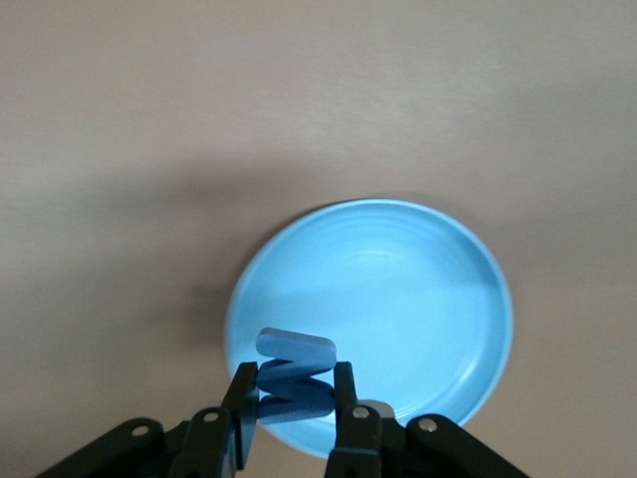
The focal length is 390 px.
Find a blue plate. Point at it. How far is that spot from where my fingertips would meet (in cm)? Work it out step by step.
Where the fingertips would meet: pixel (295, 380), depth: about 16.4 cm
Blue plate: pixel (385, 278), depth: about 27.8 cm
Forward = object depth - fingertip depth = 27.8 - 16.4 = 11.4 cm
Right of the fingertips: about 5.8 cm
Down from the fingertips: about -3.3 cm
Distance = sqrt(forward^2 + right^2 + down^2) = sqrt(11.4^2 + 5.8^2 + (-3.3)^2) = 13.2 cm
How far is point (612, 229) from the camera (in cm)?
28.6
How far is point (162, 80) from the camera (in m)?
0.246
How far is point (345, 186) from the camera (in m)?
0.268
